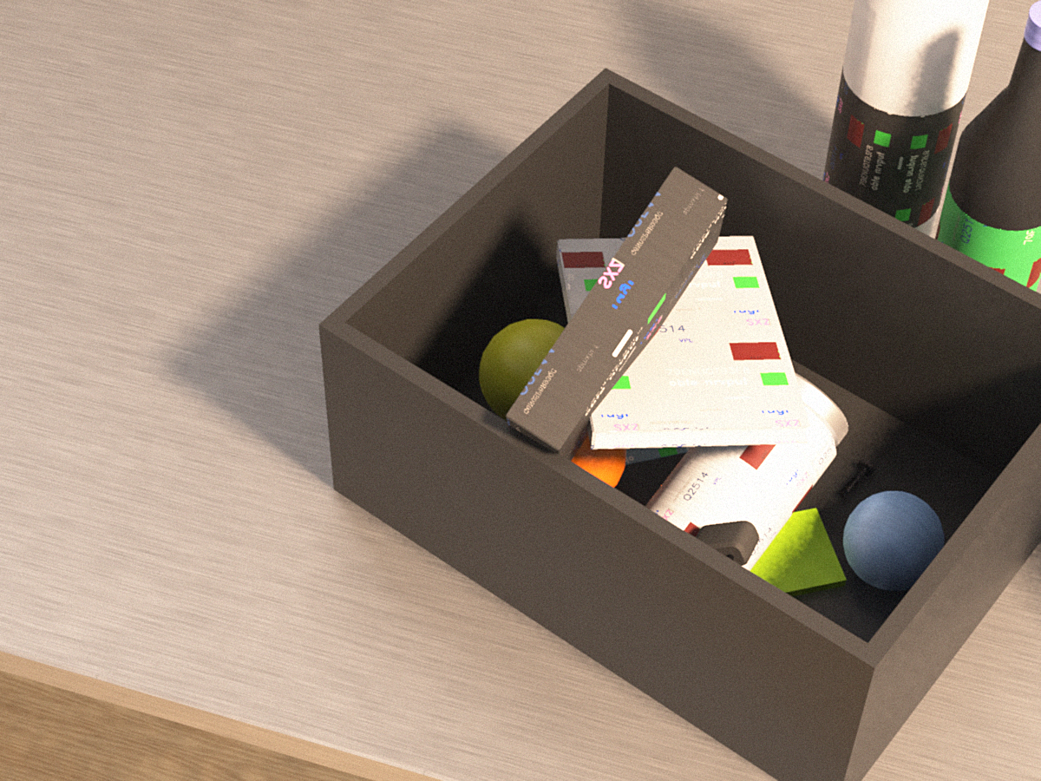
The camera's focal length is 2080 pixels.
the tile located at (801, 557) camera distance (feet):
4
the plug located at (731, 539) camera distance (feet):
4
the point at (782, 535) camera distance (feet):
5
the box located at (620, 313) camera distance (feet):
4
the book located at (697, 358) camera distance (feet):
4
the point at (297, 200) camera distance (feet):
5
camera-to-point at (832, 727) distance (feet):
4
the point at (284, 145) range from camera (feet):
5
